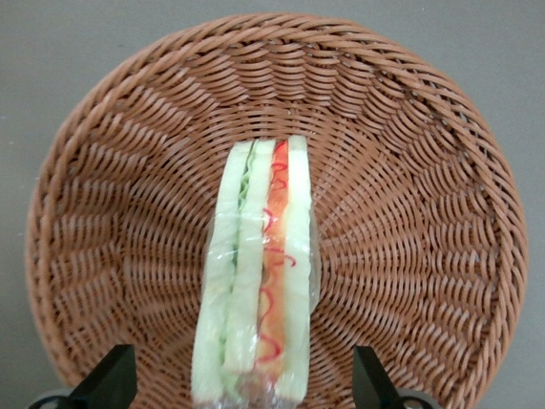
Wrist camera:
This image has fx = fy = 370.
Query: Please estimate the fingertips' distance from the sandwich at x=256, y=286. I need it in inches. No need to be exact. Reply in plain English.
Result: Straight-line range from the fingertips to the sandwich at x=256, y=286: 1 inch.
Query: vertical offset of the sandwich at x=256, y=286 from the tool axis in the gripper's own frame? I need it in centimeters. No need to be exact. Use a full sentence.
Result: The TCP, moving up or down in the tool frame to center on the sandwich at x=256, y=286, needs to go 3 centimeters up.
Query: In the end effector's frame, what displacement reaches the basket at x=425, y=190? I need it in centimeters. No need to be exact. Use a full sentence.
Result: In the gripper's own frame, the offset from the fingertips to the basket at x=425, y=190 is 11 centimeters right, 7 centimeters up and 9 centimeters forward.
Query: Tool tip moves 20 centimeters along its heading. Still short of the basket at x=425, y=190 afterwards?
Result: No.
